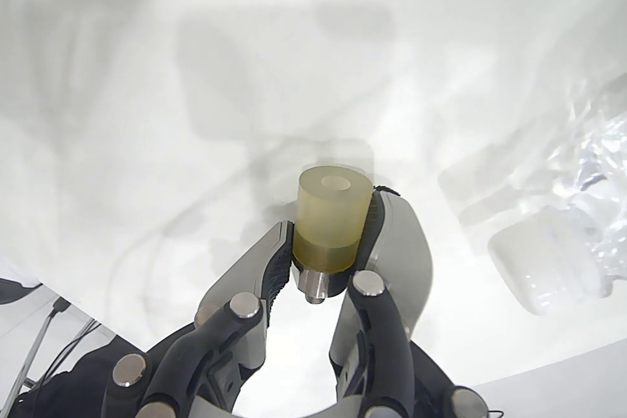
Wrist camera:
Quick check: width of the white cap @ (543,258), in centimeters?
It's about 2.6 cm across.
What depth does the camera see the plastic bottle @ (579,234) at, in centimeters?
The plastic bottle @ (579,234) sits about 8.8 cm away.
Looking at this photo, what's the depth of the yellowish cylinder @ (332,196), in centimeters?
Roughly 10.0 cm from the viewpoint.
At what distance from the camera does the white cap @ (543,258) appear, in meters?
0.091 m from the camera.
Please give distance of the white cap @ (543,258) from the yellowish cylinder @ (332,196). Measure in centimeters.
Somewhere around 6.7 cm.
